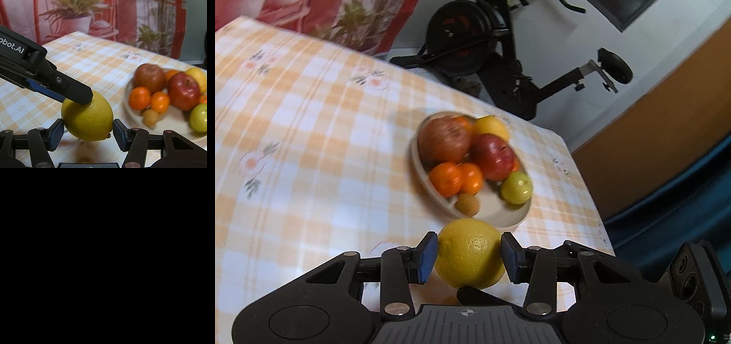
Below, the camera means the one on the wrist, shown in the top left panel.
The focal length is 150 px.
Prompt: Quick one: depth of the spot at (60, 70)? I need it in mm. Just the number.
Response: 398

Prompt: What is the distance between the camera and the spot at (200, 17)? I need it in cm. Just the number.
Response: 111.5

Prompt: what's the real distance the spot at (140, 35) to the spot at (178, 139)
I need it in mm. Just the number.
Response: 832

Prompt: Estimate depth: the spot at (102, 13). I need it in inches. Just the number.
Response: 27.4

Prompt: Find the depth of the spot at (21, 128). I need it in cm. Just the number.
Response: 24.1

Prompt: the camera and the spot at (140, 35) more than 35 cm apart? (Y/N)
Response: Y

